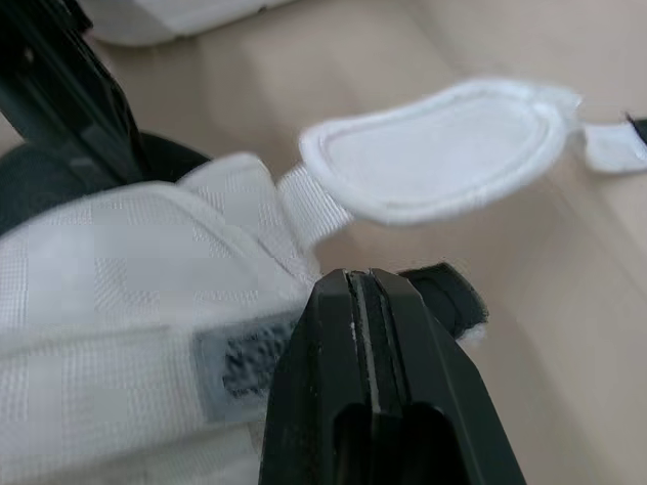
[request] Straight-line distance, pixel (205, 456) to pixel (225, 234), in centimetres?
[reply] 5.2 centimetres
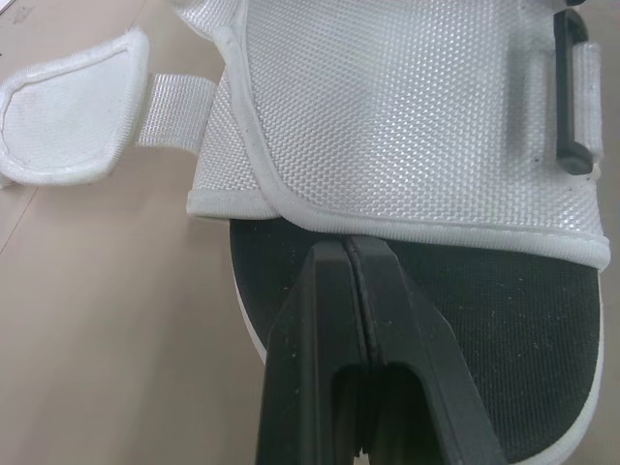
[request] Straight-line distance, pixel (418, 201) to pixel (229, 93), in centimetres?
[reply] 7.4 centimetres
